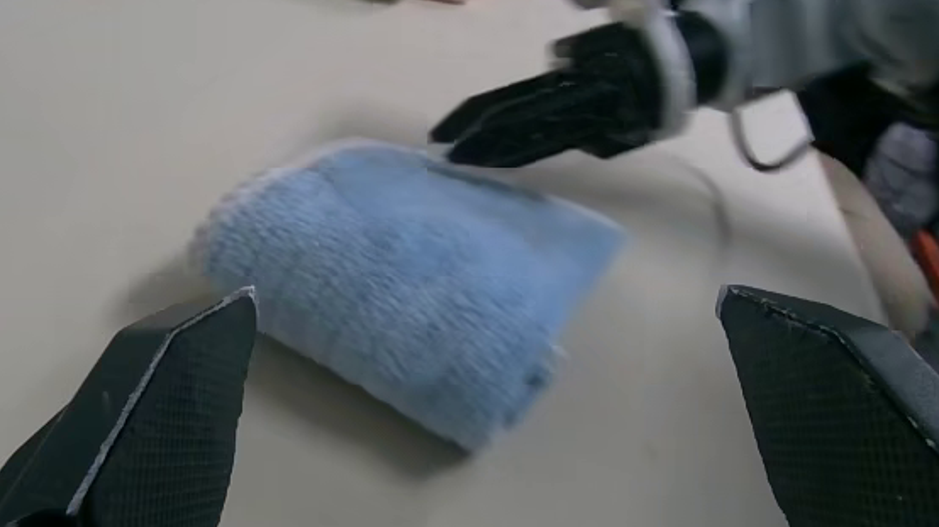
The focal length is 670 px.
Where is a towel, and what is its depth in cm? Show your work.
Pixel: (424, 278)
Endpoints: (247, 182), (555, 344)
Apparent size = √((555 - 247)² + (344 - 182)²) = 348 px
Physical size ≈ 11.8 cm
Distance from the camera = focal length × physical size / apparent size = 670 × 11.8 / 348 = 22.7 cm
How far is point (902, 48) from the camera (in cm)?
30.7
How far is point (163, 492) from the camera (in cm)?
6.9
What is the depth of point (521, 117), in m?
0.31
